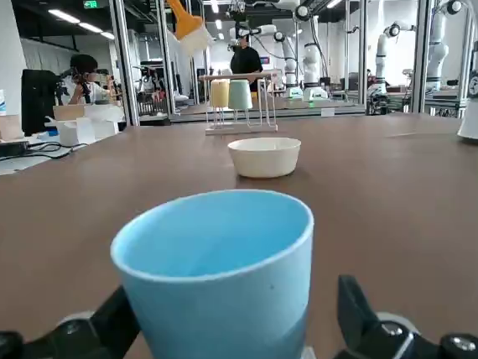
How much does the wrist need to advance for the fingertips to be even with the plate at [262, 155]? -> 13.1 inches.
What left-right shift would put the TCP in line with the cup at [214, 278]? -> 0.2 inches to the left.
alignment move for the plate at [262, 155]? -> 0.1 inches to the right, 1.4 inches up.
What distance separates the cup at [214, 278] from the camera? -> 3.8 inches.
